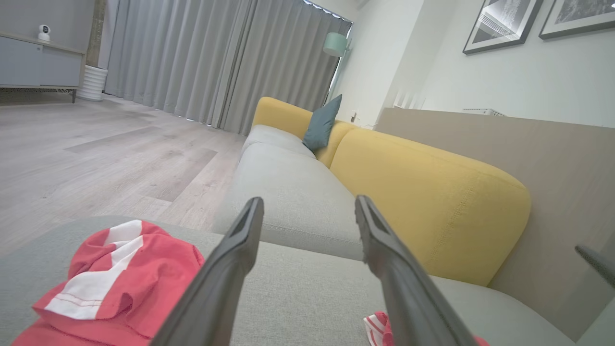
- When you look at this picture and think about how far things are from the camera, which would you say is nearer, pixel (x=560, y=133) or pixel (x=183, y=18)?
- pixel (x=560, y=133)
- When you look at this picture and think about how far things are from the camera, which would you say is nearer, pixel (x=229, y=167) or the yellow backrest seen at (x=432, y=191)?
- the yellow backrest seen at (x=432, y=191)
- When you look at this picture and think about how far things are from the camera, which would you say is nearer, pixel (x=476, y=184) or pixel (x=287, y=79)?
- pixel (x=476, y=184)
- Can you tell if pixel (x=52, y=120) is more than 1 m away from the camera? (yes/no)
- yes
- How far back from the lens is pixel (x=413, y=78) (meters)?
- 1.85 m
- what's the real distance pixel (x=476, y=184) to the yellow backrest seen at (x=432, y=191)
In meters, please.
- 0.12 m
